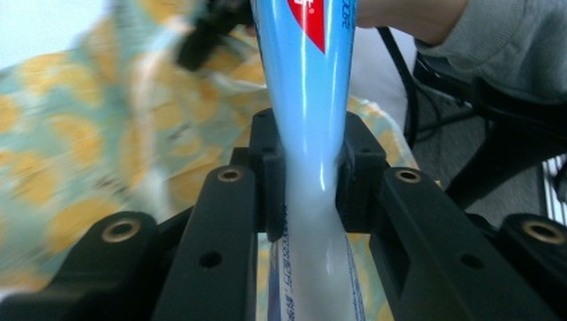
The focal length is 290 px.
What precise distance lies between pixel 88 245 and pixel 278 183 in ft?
0.158

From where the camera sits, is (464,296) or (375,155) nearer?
(464,296)

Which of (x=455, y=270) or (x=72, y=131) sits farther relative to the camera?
(x=72, y=131)

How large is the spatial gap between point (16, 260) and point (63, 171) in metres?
0.072

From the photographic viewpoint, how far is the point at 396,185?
0.076 metres

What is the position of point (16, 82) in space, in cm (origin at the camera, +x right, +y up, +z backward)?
(-24.7, 7.3, -26.6)

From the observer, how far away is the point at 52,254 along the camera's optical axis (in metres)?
0.208

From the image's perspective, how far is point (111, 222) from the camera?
64mm

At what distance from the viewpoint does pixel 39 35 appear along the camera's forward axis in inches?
11.57

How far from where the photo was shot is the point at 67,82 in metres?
0.277

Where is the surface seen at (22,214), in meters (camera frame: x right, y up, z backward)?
(-0.199, -0.041, -0.219)

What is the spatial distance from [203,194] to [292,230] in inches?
1.31

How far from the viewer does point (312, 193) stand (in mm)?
91

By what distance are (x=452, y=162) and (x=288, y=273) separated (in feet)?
3.973

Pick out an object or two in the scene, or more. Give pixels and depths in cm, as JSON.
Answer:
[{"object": "tube", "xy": [308, 87], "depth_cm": 8.8}]

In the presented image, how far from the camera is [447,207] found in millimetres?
67

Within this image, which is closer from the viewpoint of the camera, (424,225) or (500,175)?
(424,225)

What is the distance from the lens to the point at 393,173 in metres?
0.081
